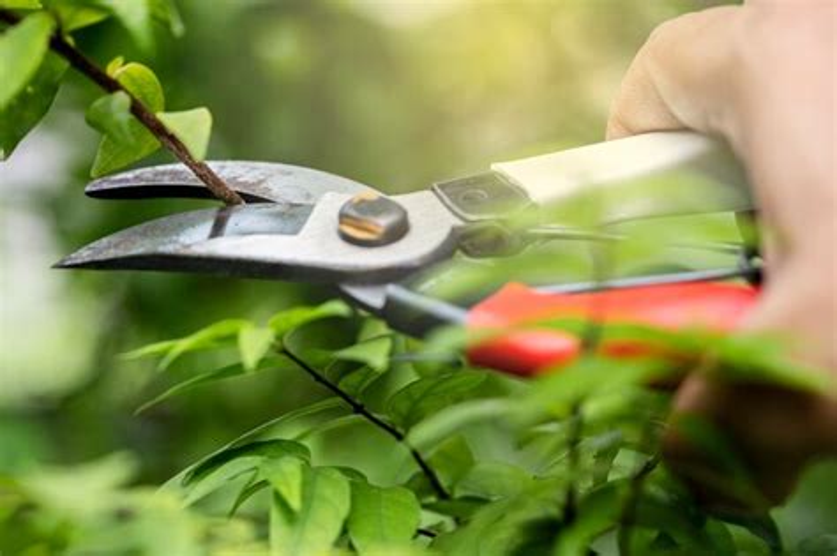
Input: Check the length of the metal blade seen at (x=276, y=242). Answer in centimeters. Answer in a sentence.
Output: The maximum extent of the metal blade seen at (x=276, y=242) is roughly 10.0 cm.
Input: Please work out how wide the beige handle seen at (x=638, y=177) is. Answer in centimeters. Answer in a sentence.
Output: The physical width of the beige handle seen at (x=638, y=177) comes out to 2.1 cm.
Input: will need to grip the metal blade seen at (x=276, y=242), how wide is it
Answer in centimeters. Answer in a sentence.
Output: The metal blade seen at (x=276, y=242) has a width of 1.9 cm.
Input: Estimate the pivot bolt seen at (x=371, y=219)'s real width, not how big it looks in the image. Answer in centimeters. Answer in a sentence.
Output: The width across the pivot bolt seen at (x=371, y=219) works out to 1.8 cm.
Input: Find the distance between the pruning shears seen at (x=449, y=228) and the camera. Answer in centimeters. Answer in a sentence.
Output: The depth of the pruning shears seen at (x=449, y=228) is 69.3 cm.
